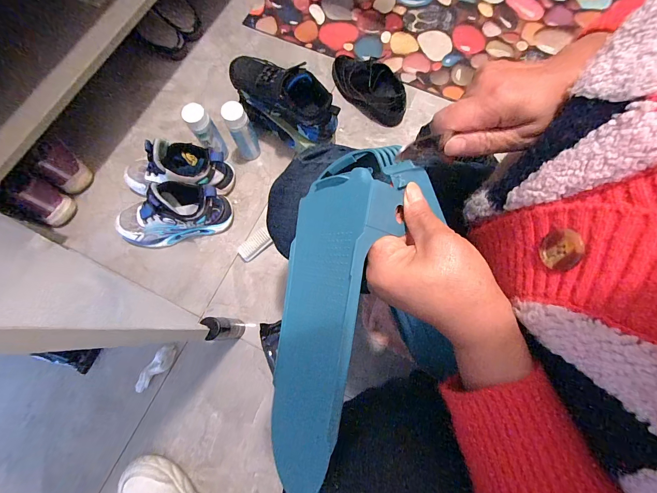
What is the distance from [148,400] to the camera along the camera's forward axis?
595 mm

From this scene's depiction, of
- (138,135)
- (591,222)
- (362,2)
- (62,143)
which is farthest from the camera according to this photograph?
(362,2)

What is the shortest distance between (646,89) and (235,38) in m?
0.943

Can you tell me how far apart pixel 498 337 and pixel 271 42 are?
922mm

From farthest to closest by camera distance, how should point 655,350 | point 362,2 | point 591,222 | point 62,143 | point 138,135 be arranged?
point 362,2 → point 138,135 → point 62,143 → point 591,222 → point 655,350

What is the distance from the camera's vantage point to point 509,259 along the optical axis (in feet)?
0.712

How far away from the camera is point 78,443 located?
60.2 cm

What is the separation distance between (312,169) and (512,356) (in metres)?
0.242

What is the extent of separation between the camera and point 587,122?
0.585ft

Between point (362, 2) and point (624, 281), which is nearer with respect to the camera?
point (624, 281)

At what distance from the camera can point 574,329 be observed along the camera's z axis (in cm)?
16.0

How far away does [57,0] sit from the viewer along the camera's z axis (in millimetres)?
603

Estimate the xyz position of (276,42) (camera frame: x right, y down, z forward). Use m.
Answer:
(-0.141, -0.553, 0.826)

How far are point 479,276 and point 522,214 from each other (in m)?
0.058

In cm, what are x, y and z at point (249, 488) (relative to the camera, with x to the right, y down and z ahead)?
(-14.8, 45.1, 56.8)

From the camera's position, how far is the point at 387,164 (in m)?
0.235

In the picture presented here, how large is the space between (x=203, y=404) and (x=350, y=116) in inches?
28.59

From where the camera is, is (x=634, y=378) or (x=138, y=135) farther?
(x=138, y=135)

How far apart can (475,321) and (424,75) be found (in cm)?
80.3

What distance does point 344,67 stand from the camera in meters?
0.738

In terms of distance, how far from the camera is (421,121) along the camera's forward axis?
0.763 metres

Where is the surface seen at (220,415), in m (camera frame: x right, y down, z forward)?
(-0.213, 0.333, 0.601)

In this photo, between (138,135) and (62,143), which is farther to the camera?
(138,135)
